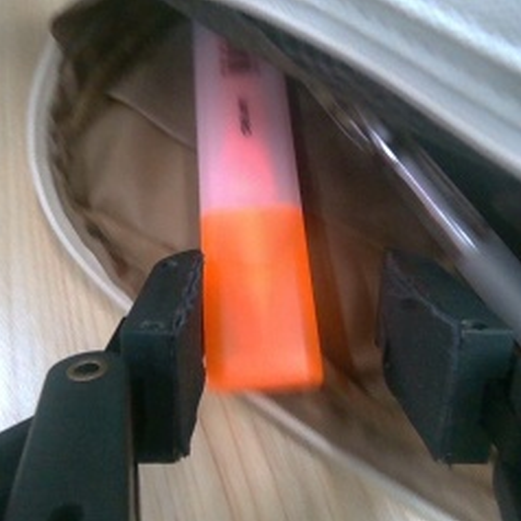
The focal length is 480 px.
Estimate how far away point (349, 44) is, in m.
0.073
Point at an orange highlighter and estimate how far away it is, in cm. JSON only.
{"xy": [259, 309], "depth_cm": 9.3}
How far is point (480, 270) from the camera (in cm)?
9.0
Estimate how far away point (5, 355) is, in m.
0.123
